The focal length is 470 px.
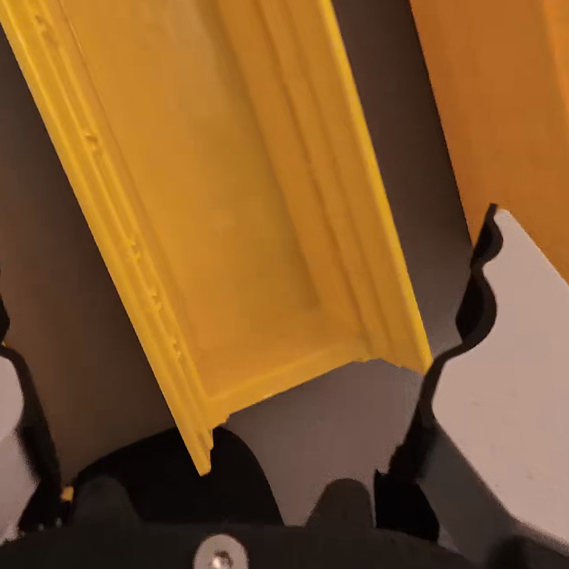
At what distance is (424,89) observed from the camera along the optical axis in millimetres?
282

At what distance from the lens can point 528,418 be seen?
0.249ft

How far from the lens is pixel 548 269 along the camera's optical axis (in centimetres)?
10.4

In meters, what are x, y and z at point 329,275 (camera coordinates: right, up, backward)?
(0.023, 0.008, -0.263)

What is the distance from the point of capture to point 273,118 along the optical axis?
0.239 m

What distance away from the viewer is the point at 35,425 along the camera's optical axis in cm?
7.0

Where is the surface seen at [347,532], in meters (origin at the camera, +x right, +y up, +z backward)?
(0.007, -0.027, -0.058)

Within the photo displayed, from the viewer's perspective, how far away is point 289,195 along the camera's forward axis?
267 millimetres

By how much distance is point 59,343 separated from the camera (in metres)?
0.263

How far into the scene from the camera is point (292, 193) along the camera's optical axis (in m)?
0.263

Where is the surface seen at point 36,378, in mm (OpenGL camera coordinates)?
(-143, -51, -264)

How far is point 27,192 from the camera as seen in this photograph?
0.237m
